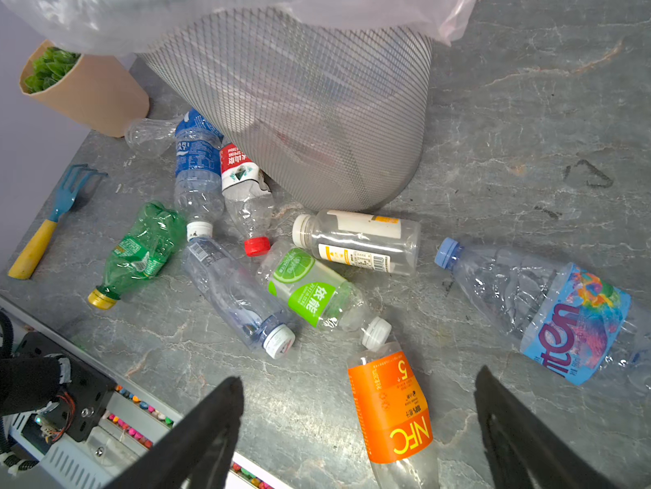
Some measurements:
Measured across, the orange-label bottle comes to 64mm.
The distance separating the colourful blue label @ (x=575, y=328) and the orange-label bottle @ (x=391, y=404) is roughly 173mm.
